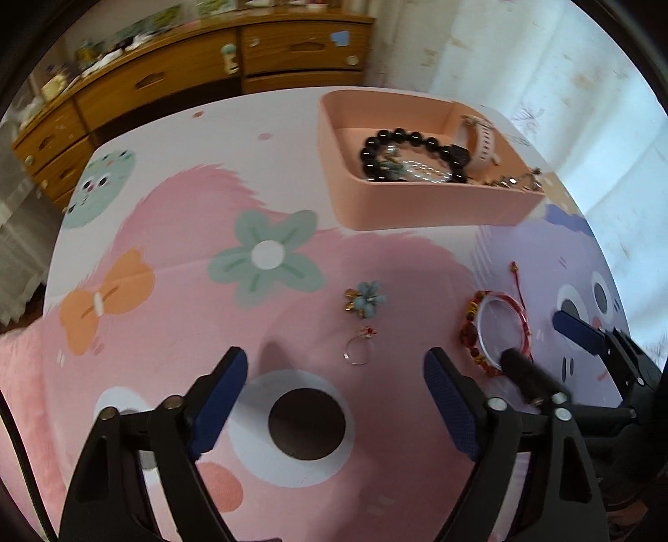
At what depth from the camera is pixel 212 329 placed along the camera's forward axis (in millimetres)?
136

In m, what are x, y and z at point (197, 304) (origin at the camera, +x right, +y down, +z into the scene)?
(-0.082, 0.013, 0.141)

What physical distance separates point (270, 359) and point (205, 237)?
0.095m

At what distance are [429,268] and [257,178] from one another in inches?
5.71

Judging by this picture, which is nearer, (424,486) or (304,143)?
(424,486)

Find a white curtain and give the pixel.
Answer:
(564,84)

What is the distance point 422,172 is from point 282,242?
135mm

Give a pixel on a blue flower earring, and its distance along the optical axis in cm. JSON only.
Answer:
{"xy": [365, 298], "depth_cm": 14.0}

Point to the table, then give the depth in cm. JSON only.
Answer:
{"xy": [175, 217], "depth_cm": 16.5}

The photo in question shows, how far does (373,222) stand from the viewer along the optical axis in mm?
163

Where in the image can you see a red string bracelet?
(501, 329)

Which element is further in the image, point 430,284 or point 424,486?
point 430,284

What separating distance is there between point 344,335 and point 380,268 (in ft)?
0.162

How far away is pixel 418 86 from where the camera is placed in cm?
40.9

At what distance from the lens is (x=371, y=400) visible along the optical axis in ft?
0.425

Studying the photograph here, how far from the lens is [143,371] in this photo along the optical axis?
12.0 centimetres

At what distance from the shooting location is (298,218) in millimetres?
172

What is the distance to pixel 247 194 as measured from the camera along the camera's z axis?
6.97 inches

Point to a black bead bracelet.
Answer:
[411,140]

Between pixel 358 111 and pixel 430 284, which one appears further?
pixel 358 111

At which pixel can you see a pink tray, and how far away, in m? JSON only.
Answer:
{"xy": [422, 204], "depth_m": 0.152}

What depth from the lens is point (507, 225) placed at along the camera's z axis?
193mm

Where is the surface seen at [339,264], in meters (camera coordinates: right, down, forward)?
(0.004, -0.012, 0.161)
